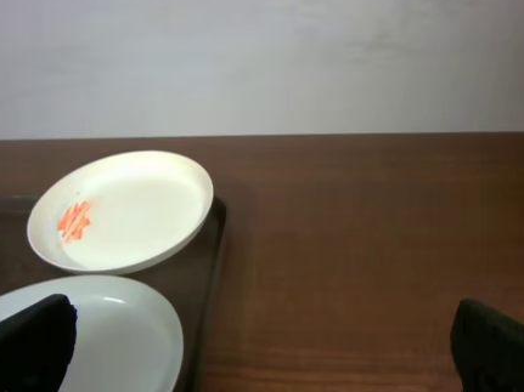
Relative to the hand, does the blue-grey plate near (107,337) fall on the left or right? Left!
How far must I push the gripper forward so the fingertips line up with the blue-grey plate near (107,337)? I'd say 5.7in.
